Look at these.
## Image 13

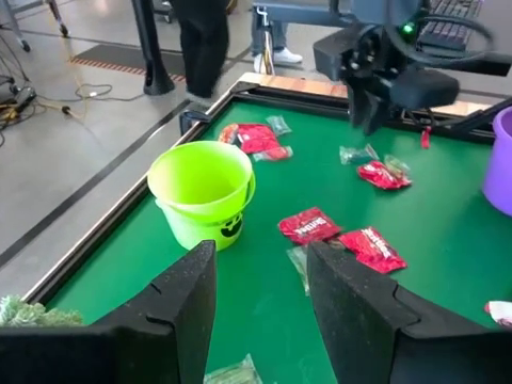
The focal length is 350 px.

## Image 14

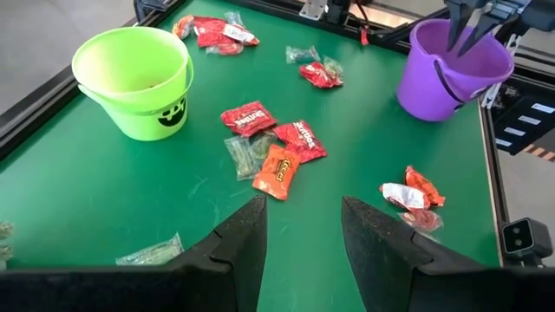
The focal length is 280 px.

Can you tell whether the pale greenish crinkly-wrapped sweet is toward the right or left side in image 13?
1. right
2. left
2. left
